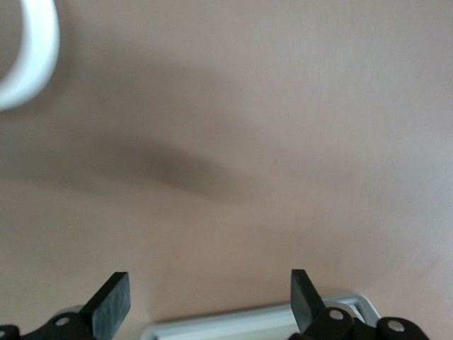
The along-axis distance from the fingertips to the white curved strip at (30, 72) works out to 2.3 in.
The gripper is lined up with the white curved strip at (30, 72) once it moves 5.6 in left and 5.3 in up.
